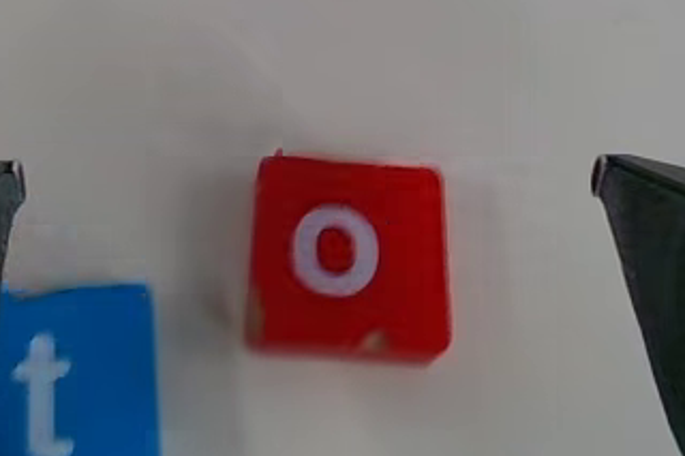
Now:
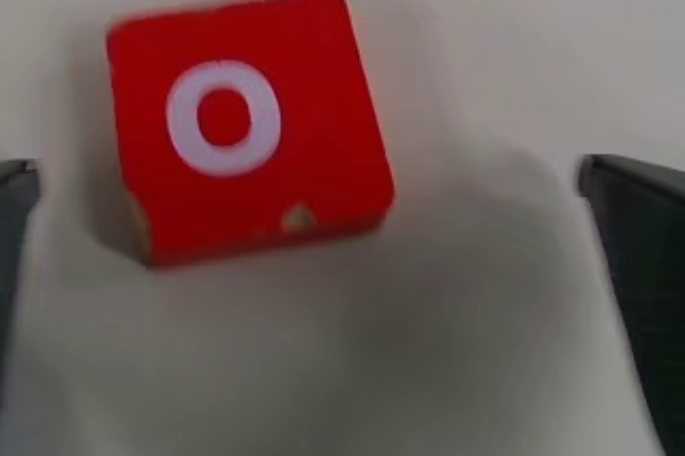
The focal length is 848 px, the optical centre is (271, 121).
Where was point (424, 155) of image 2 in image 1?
[481, 314]
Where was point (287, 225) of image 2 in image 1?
[366, 345]
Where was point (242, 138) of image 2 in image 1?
[346, 269]
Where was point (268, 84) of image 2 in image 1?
[373, 232]
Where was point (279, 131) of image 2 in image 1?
[374, 270]
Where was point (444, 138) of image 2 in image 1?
[500, 304]
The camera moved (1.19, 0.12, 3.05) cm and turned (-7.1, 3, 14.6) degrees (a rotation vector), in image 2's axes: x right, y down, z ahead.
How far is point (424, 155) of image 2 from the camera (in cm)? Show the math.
Same point in image 1: (481, 314)
Lens distortion: small
Without the rotation = (481, 314) rotated by (7.1, -3, -14.6) degrees = (459, 154)
Disparity in x = 459 − 424 = 35 px
Pixels from centre = 459 − 271 = 188 px
Depth = (focal length × move right − pixels from centre × move ahead) / disparity = (848 × 1.19 − 188 × 3.05) / 35 = (1009.12 − 573.4) / 35 = 435.72 / 35 = 12.4 cm
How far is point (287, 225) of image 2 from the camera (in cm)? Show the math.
Same point in image 1: (366, 345)
Lens distortion: small
Without the rotation = (366, 345) rotated by (7.1, -3, -14.6) degrees = (359, 211)
Disparity in x = 359 − 287 = 72 px
Pixels from centre = 359 − 271 = 88 px
Depth = (focal length × move right − pixels from centre × move ahead) / disparity = (848 × 1.19 − 88 × 3.05) / 72 = (1009.12 − 268.4) / 72 = 740.72 / 72 = 10.3 cm
